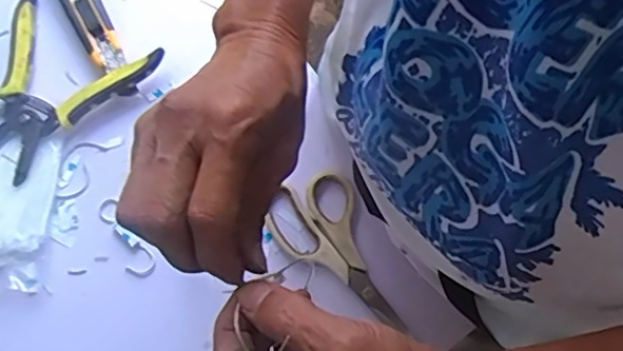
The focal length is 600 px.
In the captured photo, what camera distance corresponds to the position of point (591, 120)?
0.246 metres

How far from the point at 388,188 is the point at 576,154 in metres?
0.123

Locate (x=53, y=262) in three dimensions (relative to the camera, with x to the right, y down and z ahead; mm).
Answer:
(-204, 70, 514)

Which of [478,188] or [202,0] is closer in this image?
[478,188]

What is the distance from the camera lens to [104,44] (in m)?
0.554

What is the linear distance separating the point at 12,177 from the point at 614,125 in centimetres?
46.7

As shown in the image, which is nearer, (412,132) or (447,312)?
(412,132)

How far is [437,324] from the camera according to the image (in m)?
0.482

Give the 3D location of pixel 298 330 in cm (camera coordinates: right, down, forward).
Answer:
(-0.5, 7.0, 27.3)

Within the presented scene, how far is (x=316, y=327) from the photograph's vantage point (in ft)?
0.889

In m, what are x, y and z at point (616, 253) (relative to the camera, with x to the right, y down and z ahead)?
(0.150, 0.038, 0.280)

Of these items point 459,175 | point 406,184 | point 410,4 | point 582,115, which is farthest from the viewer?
point 406,184

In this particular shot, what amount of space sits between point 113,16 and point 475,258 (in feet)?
1.334

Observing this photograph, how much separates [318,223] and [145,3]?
10.30 inches

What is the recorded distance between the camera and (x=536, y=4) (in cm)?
21.4

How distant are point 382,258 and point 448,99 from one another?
23.0cm

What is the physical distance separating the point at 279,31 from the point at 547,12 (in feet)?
0.515

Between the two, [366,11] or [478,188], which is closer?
[478,188]

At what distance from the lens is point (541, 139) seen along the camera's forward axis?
248mm

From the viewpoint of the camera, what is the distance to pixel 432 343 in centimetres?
48.2

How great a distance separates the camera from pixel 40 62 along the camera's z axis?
56.5cm

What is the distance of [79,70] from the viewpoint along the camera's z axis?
57.0cm

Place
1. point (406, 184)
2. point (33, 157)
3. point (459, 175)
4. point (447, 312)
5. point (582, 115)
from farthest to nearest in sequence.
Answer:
point (33, 157)
point (447, 312)
point (406, 184)
point (459, 175)
point (582, 115)
